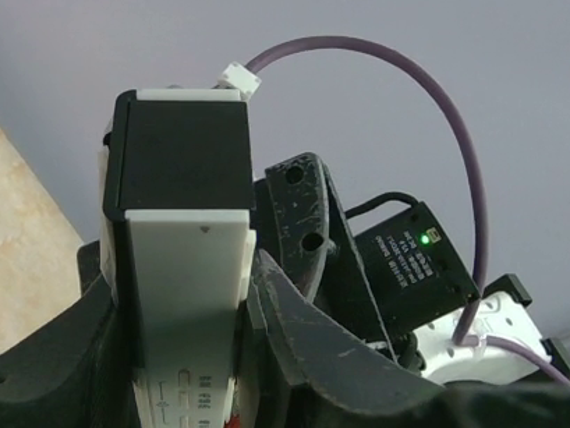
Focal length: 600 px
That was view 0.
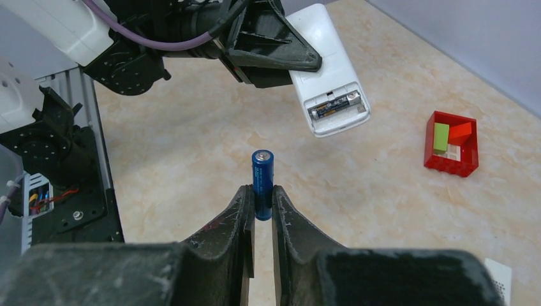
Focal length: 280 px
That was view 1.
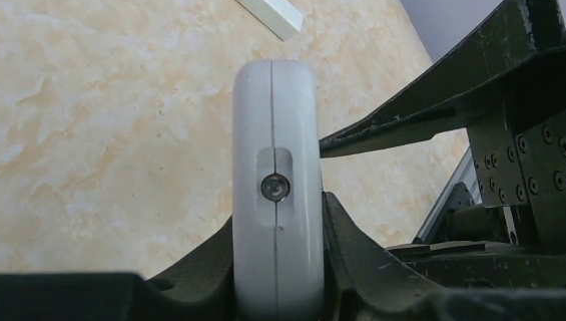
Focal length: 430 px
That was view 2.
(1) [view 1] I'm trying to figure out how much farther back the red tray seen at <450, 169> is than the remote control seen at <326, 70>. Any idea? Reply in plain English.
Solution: It's 17.7 centimeters deeper.
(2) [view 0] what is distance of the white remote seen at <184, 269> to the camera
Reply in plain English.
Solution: I'd estimate 9.7 centimeters.
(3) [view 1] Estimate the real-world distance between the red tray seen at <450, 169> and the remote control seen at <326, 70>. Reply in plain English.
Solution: I get 30.3 centimeters.
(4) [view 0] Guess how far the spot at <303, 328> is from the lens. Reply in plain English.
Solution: Roughly 9.9 centimeters from the viewpoint.
